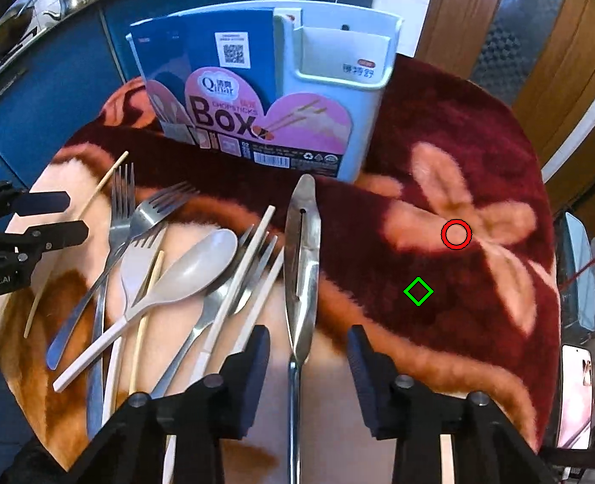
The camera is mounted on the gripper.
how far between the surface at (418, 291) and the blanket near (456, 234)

Around 0.056 m, point to point.

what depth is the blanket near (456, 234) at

It's 0.158 m away.

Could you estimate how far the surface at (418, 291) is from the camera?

The camera is 0.139 m from the surface at (418, 291).

